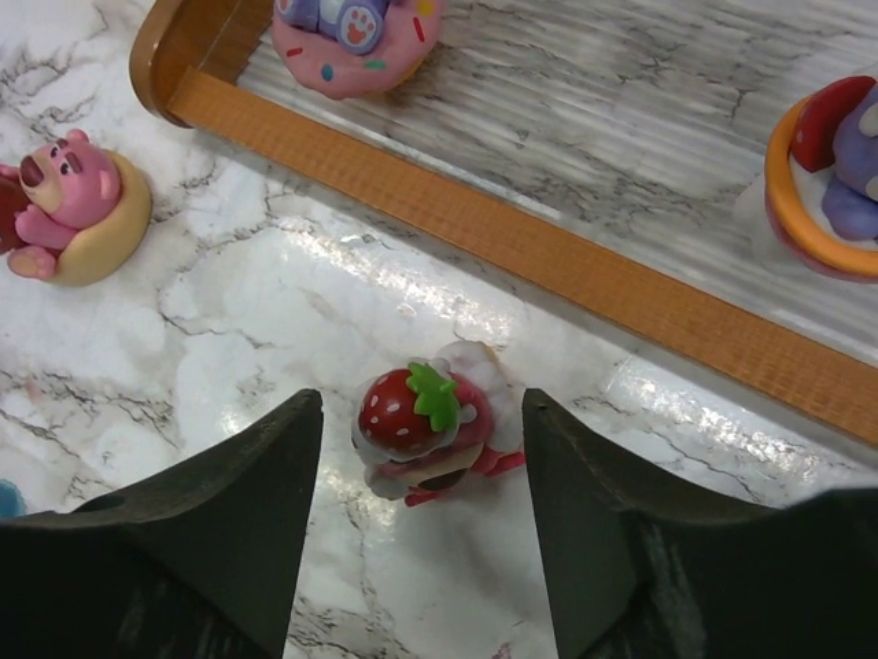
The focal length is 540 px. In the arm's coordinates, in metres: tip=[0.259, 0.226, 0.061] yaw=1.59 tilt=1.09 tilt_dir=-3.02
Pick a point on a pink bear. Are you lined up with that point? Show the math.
Pink bear: pixel (72, 181)
Going straight down, the gripper lands at: (420, 403)
Error right in the image ≈ -0.137 m
Error up in the image ≈ 0.088 m
Image right, in the arm's axes = (cos(yaw), sin(yaw)) = (cos(1.59), sin(1.59)) = (-0.019, 1.000)
Image up, in the arm's axes = (-sin(yaw), cos(yaw)) = (-1.000, -0.019)
Move = error right × image right + error up × image up = -0.137 × (-0.019, 1.000) + 0.088 × (-1.000, -0.019) = (-0.085, -0.139) m
Target = tip + move = (0.259, 0.226) + (-0.085, -0.139) = (0.174, 0.087) m
Length of the move = √((-0.085)² + (-0.139)²) = 0.163 m
Lined up (within 0.02 m)? 0.163 ≥ 0.02, so no
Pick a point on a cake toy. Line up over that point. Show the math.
Cake toy: pixel (436, 419)
Going straight down, the gripper lands at: (420, 403)
Error right in the image ≈ 0.010 m
Error up in the image ≈ -0.005 m
Image right, in the arm's axes = (cos(yaw), sin(yaw)) = (cos(1.59), sin(1.59)) = (-0.019, 1.000)
Image up, in the arm's axes = (-sin(yaw), cos(yaw)) = (-1.000, -0.019)
Move = error right × image right + error up × image up = 0.010 × (-0.019, 1.000) + (-0.005) × (-1.000, -0.019) = (0.005, 0.010) m
Target = tip + move = (0.259, 0.226) + (0.005, 0.010) = (0.264, 0.236) m
Length of the move = √(0.005² + 0.010²) = 0.011 m
Lined up to begin with (within 0.02 m)? 0.011 < 0.02, so yes
